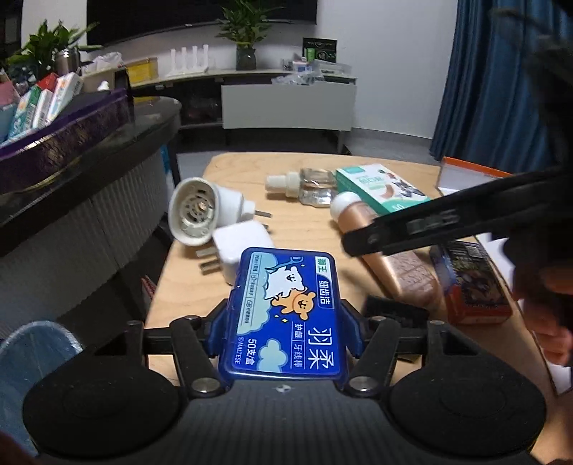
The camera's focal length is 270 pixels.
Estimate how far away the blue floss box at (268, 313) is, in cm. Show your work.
Actual size ≈ 5.4 cm
Endpoints: (228, 313), (340, 314)
Size in the image = √((340 - 228)² + (314 - 313)²) = 112 px
Distance from the camera = focal length × actual size / size in the image = 270 × 5.4 / 112 = 13.0 cm
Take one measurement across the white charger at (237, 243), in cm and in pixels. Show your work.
Actual size ≈ 6.0 cm
Endpoints: (207, 272), (261, 223)
Size in the image = √((261 - 207)² + (272 - 223)²) = 73 px
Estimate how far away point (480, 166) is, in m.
0.311
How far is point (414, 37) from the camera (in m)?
1.149
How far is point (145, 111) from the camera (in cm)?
44.7
